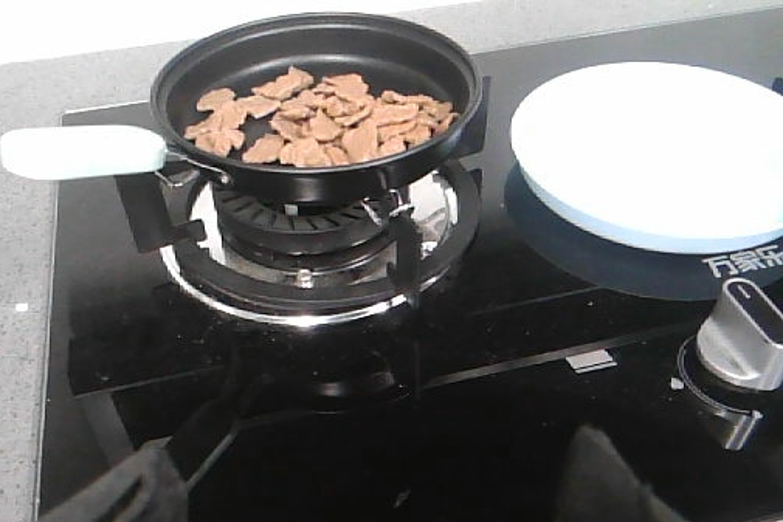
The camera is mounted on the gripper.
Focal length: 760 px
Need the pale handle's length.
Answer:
Around 6.3 cm.
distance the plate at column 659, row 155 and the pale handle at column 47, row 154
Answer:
Around 35.0 cm.
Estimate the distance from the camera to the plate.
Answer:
Around 47.0 cm.
